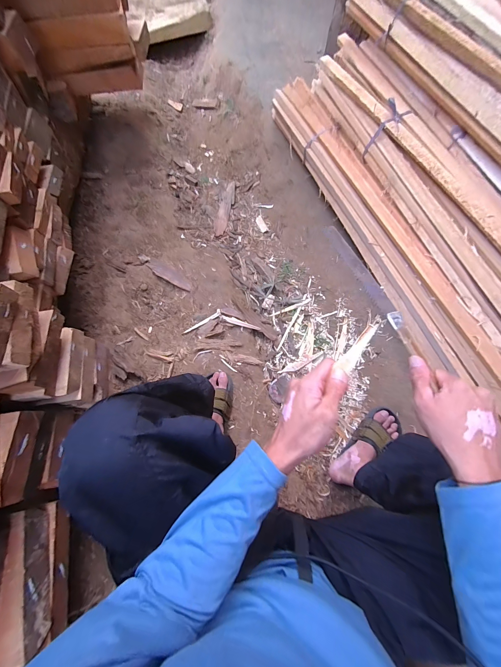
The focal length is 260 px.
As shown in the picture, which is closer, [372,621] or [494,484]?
[494,484]

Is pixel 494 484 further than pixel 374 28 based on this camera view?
No

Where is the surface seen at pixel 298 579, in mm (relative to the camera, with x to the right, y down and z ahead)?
(67, 344, 368)

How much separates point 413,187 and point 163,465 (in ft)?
2.782

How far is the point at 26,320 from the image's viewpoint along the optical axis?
0.373m

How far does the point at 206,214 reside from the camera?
1.086 meters

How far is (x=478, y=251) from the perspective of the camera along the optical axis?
60.2cm

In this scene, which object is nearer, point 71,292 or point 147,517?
point 147,517

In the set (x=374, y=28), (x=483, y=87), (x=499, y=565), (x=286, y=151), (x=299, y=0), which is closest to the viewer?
(x=499, y=565)

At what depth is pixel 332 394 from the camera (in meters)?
0.317

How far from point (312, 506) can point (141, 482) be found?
2.032ft

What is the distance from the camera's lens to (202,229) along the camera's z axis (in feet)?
3.463

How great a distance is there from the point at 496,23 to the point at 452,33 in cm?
7.9

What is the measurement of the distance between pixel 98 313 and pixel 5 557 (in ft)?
2.003

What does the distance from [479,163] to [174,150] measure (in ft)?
3.683

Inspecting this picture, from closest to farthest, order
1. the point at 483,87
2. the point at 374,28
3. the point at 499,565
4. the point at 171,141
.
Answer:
the point at 499,565, the point at 483,87, the point at 374,28, the point at 171,141

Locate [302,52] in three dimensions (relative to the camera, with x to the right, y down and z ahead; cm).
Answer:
(25.5, -138.4, 129.6)

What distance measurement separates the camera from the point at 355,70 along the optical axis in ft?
2.711

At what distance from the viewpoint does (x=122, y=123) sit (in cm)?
112.0

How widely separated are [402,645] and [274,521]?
21.4 centimetres

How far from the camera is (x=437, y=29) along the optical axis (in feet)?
2.077

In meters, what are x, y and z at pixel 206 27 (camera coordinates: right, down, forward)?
(-0.217, -1.520, 1.308)

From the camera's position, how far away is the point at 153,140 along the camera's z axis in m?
1.150
